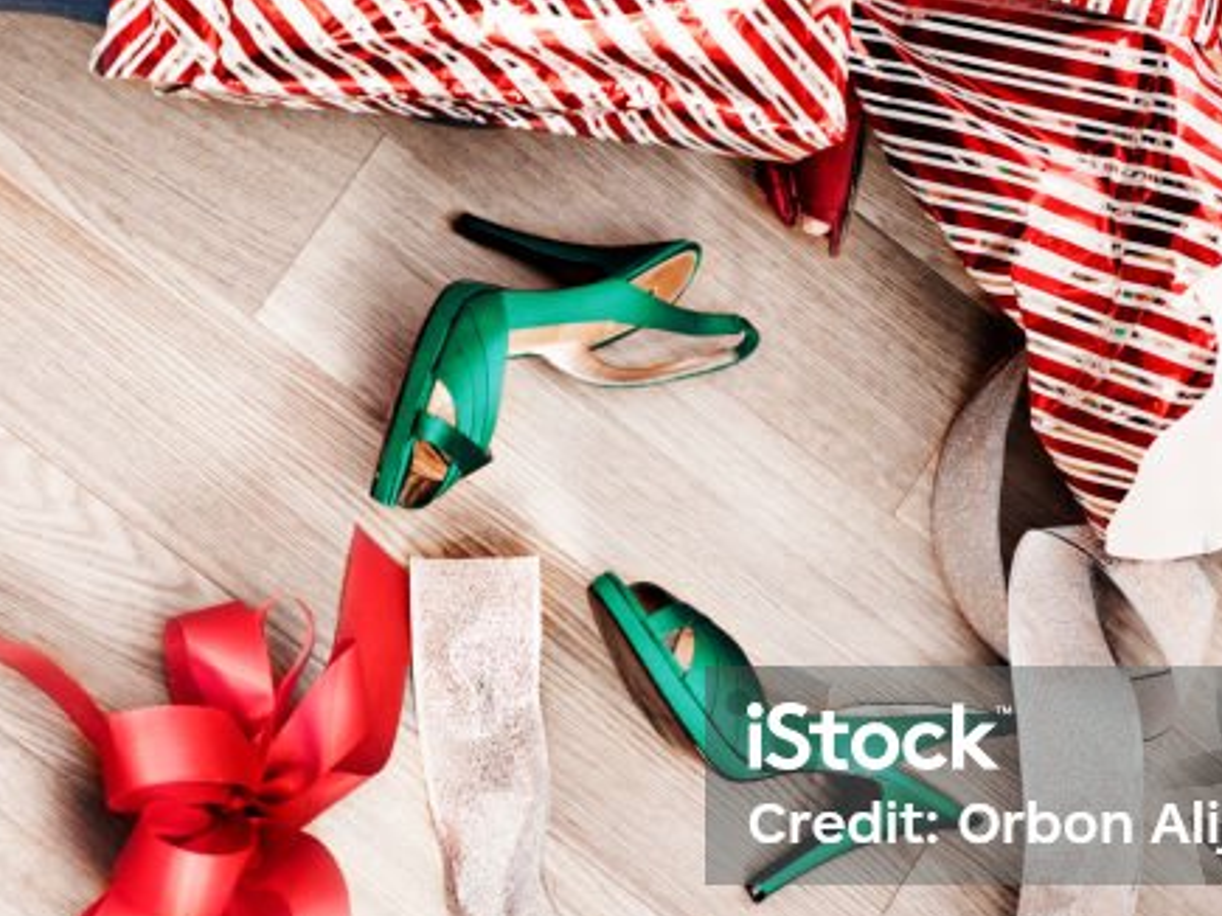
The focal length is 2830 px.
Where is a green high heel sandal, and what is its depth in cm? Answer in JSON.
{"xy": [546, 335], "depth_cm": 160.7}
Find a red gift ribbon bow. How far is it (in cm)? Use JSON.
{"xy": [237, 779], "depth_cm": 152.8}
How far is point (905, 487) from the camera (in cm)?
168.6
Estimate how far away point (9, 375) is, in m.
1.59
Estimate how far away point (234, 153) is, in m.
1.63
